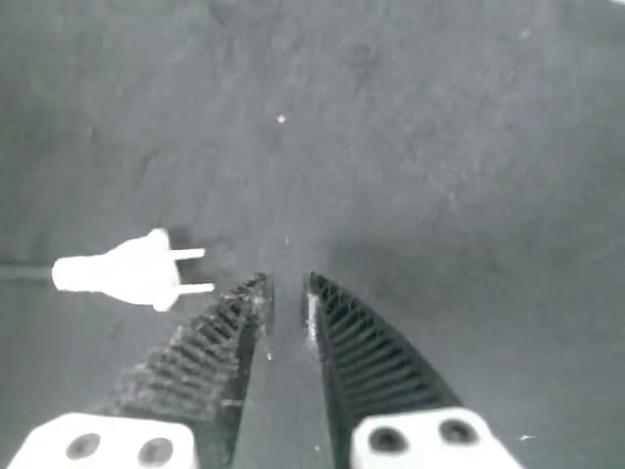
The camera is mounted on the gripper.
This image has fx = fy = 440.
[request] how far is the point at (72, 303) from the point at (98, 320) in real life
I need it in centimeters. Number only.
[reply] 1.0
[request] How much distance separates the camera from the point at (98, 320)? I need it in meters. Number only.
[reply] 0.154
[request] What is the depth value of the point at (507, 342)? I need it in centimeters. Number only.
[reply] 15.6
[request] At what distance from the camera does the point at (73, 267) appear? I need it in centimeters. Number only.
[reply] 14.5
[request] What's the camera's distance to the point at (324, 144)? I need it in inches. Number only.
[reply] 5.2
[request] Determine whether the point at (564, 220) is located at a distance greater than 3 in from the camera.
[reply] Yes.
